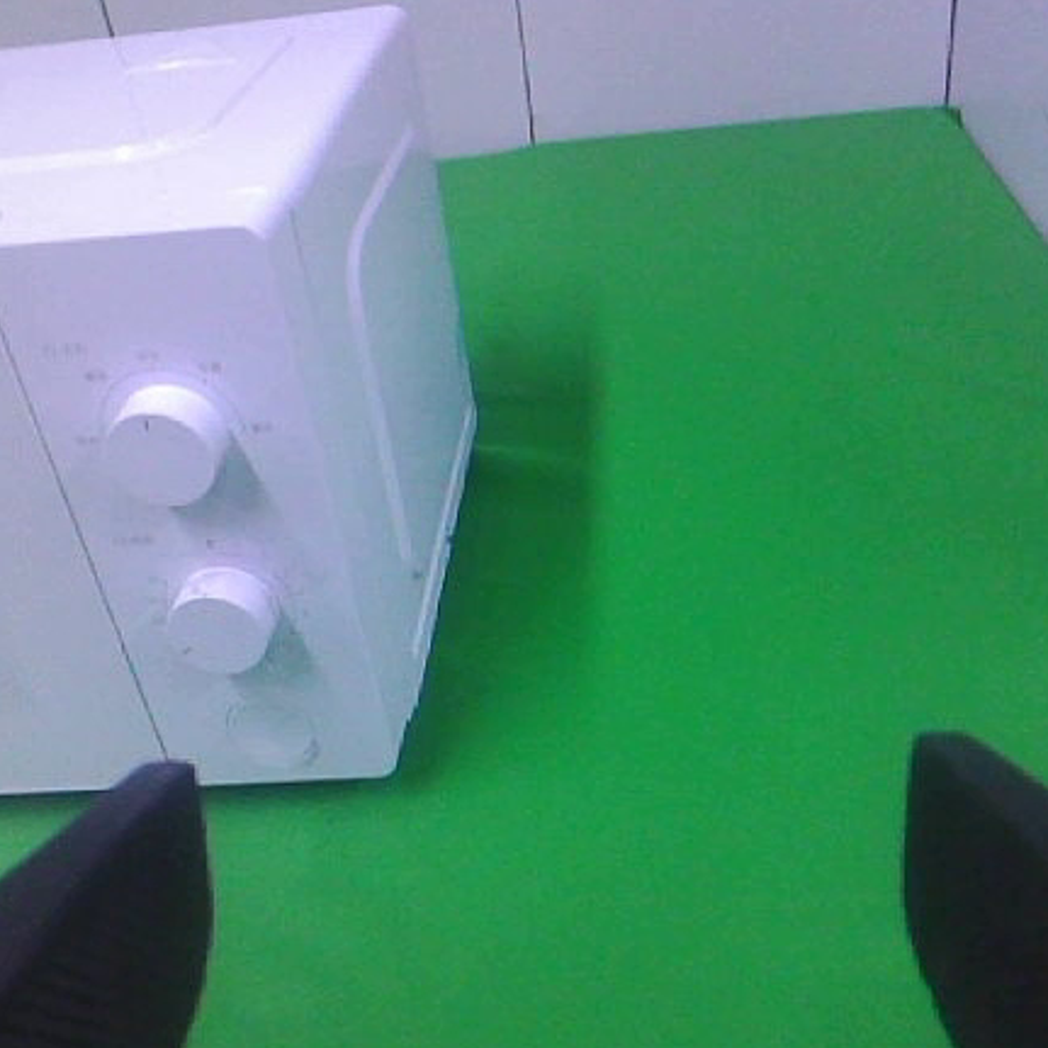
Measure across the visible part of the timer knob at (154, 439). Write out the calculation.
True size ≈ 2.8 cm
Endpoints: (114, 419), (216, 470)
Size in pixels = √((216 - 114)² + (470 - 419)²) = 114 px
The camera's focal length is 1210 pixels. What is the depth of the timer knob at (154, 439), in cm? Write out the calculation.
Depth = focal length × true size / size in pixels = 1210 × 2.8 / 114 = 29.7 cm
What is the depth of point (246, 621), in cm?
34.9
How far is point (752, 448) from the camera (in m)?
0.55
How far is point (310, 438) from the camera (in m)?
0.33
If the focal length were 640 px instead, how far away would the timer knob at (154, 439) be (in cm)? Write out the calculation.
Depth = focal length × true size / size in pixels = 640 × 2.8 / 114 = 15.7 cm
